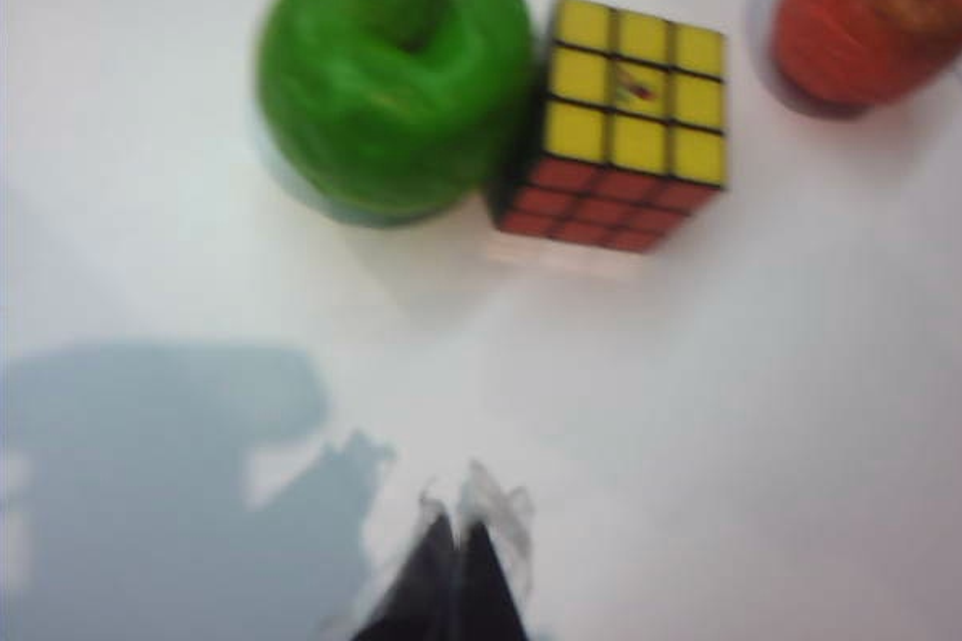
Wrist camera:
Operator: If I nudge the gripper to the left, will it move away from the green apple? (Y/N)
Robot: N
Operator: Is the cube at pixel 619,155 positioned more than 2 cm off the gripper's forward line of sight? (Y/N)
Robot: Y
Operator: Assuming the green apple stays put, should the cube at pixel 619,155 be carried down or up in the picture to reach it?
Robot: up
